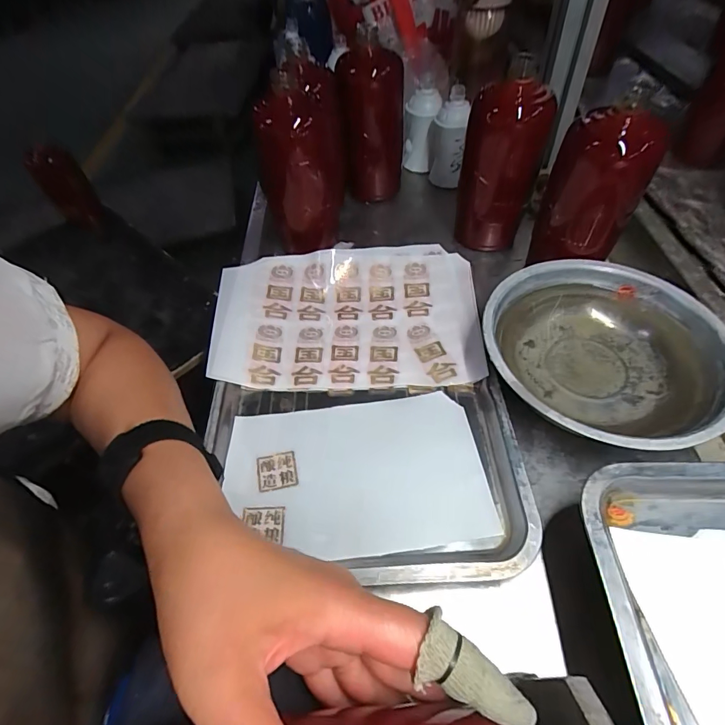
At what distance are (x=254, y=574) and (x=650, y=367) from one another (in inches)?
15.39

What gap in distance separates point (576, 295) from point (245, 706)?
0.438 meters

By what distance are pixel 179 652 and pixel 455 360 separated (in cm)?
32.5

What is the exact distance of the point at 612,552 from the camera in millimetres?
250

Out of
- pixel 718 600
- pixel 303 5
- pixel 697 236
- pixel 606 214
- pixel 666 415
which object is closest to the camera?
pixel 718 600

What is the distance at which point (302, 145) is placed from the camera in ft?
1.443

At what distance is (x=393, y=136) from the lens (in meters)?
0.623

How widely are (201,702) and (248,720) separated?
0.059ft

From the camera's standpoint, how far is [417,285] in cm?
48.2

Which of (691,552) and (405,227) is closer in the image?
(691,552)

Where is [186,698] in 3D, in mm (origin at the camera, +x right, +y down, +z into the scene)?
(-63, 120, 147)

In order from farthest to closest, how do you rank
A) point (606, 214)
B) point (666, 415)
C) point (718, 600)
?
point (606, 214)
point (666, 415)
point (718, 600)

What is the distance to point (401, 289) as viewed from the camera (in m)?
0.480

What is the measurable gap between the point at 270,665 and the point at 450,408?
0.260 meters

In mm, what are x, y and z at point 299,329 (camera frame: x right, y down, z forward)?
(-69, -36, 452)

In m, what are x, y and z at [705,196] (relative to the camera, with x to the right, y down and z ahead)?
(0.461, -0.222, 0.555)

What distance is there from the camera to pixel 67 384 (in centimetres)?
27.5

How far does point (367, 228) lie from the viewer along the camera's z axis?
57.5 centimetres

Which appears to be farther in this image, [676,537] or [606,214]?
[606,214]

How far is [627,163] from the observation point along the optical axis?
377mm

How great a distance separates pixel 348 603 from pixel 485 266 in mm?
465

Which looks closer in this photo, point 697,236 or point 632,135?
point 632,135

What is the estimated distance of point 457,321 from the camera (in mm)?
441
